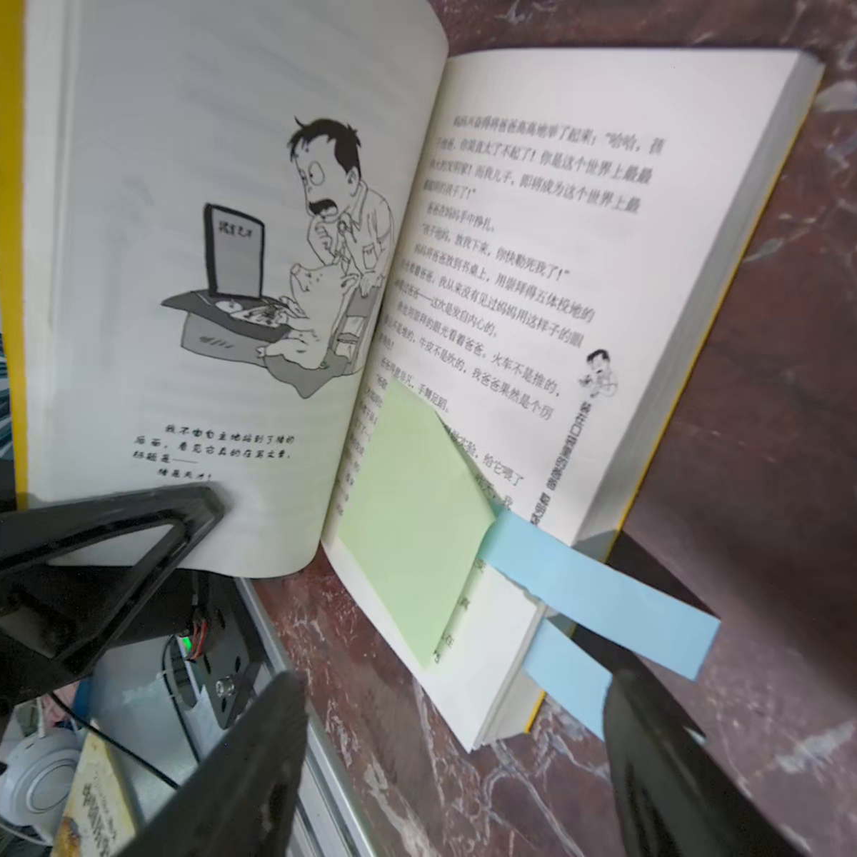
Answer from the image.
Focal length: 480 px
<question>Would the gripper still be short of the white printed page at (247, 120) after advancing 6 centimetres in the direction it points? True or false?</question>
<answer>true</answer>
<question>Looking at the wrist camera feed, what's the up/down separation between the white printed page at (247, 120) and the gripper's pointing line? Measure in centimetres. Tell me briefly.</question>
<answer>Should be 9.8 centimetres up.</answer>
<question>Align with the green sticky note at (418, 515): left or right? Tell me briefly.</question>
<answer>Easy: left.</answer>
<question>am i left of the white printed page at (247, 120)
True or false?</question>
<answer>false</answer>
<question>what's the forward distance to the green sticky note at (418, 515) from the fingertips along the gripper's axis
Measure in centimetres. Tell me briefly.</question>
<answer>That'd be 9.0 centimetres.</answer>
